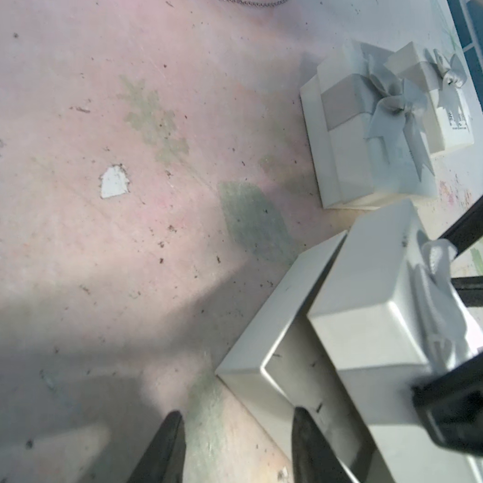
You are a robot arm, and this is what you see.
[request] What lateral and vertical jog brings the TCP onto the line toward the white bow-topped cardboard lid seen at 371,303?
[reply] right 0.033 m and up 0.040 m
